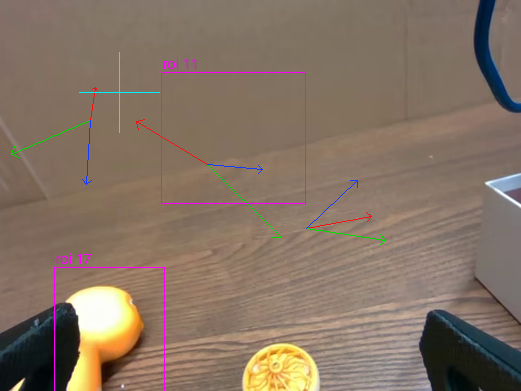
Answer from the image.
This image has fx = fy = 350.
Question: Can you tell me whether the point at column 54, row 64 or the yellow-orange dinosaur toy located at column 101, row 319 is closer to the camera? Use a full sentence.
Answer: Between the point at column 54, row 64 and the yellow-orange dinosaur toy located at column 101, row 319, the one more in the foreground is the yellow-orange dinosaur toy located at column 101, row 319.

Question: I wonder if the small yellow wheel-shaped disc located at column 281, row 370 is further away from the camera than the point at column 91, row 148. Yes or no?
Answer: No.

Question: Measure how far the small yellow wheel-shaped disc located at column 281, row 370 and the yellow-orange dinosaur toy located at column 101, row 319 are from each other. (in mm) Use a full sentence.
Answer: The small yellow wheel-shaped disc located at column 281, row 370 and the yellow-orange dinosaur toy located at column 101, row 319 are 147 mm apart.

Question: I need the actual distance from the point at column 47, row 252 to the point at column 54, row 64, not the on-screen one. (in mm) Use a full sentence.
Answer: The distance from the point at column 47, row 252 to the point at column 54, row 64 is 282 mm.

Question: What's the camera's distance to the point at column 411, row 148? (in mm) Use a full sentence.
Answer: From the lens, the point at column 411, row 148 is about 508 mm away.

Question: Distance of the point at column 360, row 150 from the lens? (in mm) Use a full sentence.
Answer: The distance from the camera to the point at column 360, row 150 comes out to 537 mm.

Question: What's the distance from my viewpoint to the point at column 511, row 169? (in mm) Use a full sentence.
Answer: From the look of it, the point at column 511, row 169 is 416 mm from the camera.

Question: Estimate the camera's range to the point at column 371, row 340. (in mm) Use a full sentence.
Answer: The image puts the point at column 371, row 340 at a depth of 267 mm.

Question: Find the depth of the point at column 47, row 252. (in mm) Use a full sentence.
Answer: The camera depth at the point at column 47, row 252 is 478 mm.

